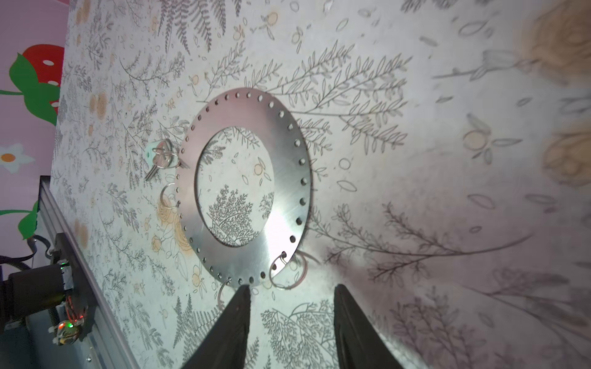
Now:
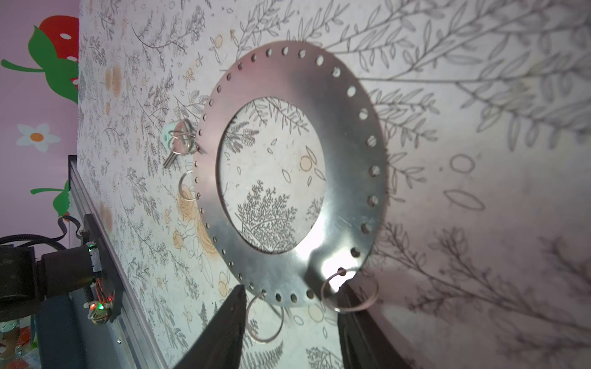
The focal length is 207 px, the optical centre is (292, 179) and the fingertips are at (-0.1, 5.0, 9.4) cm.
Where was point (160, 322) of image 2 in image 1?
[135, 327]
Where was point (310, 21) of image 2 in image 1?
[259, 72]
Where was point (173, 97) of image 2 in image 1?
[156, 120]
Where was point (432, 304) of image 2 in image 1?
[335, 257]
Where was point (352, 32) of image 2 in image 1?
[284, 81]
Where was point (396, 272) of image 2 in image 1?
[314, 239]
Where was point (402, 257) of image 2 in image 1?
[318, 228]
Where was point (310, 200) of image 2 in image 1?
[261, 196]
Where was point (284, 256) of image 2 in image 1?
[245, 247]
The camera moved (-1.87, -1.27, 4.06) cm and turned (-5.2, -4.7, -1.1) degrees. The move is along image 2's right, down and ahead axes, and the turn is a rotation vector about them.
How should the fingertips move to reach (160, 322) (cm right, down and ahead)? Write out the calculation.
Same point in image 1: (135, 327)
Lens distortion: small
Corrected for the turn = (135, 327) rotated by (5.2, 4.7, 1.1) degrees = (165, 291)
Parallax in y = 291 − 322 = -31 px
Pixels from centre = 291 − 179 = 112 px
Depth = (focal length × move down − pixels from centre × move ahead) ÷ parallax = (207 × (-1.27) − 112 × 4.06) ÷ (-31) = (-262.89 − 454.72) ÷ (-31) = -717.61 ÷ (-31) = 23.1 cm
Right of the camera ≈ -14.7 cm
Down from the camera ≈ 14.9 cm
Offset = (right, down, depth) − fingertips = (-14.7, 14.9, 23.1) − (-0.1, 5.0, 9.4) = (-14.6, 9.9, 13.7) cm
Between the fingers? no
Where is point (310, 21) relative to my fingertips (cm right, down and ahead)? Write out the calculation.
Same point in image 1: (259, 72)
Lens distortion: small
Corrected for the turn = (259, 72) rotated by (5.2, 4.7, 1.1) degrees = (277, 48)
Parallax in x = 277 − 310 = -33 px
Pixels from centre = 277 − 292 = -15 px
Depth = (focal length × move right − pixels from centre × move ahead) ÷ parallax = (207 × (-1.87) − (-15) × 4.06) ÷ (-33) = (-387.09 − (-60.9)) ÷ (-33) = -326.19 ÷ (-33) = 9.9 cm
Right of the camera ≈ 0.9 cm
Down from the camera ≈ -7.1 cm
Offset = (right, down, depth) − fingertips = (0.9, -7.1, 9.9) − (-0.1, 5.0, 9.4) = (1.0, -12.1, 0.5) cm
Between the fingers? no
